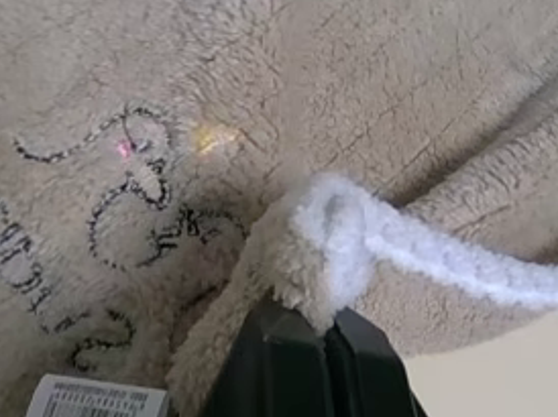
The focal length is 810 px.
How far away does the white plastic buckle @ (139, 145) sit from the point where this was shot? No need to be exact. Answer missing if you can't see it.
missing

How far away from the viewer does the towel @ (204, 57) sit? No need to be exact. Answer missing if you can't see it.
Depth: 0.17 metres.

